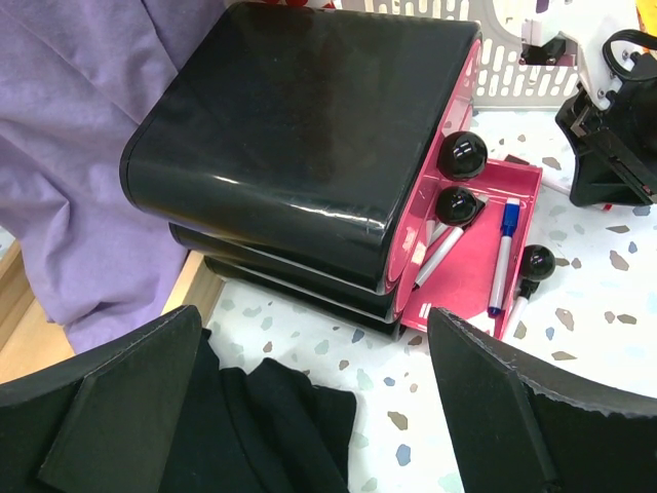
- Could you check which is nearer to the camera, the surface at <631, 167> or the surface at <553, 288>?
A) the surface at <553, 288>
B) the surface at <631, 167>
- B) the surface at <631, 167>
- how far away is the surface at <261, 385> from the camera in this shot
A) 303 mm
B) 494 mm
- A) 303 mm
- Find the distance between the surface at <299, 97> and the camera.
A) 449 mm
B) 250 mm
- B) 250 mm
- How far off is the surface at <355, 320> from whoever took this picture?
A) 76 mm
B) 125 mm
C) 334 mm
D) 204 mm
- C) 334 mm
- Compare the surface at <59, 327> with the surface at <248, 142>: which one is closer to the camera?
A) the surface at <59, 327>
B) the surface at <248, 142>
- B) the surface at <248, 142>
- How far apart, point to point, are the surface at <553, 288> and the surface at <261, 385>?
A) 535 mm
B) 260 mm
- B) 260 mm
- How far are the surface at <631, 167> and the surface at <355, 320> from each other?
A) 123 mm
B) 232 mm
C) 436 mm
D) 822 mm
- B) 232 mm
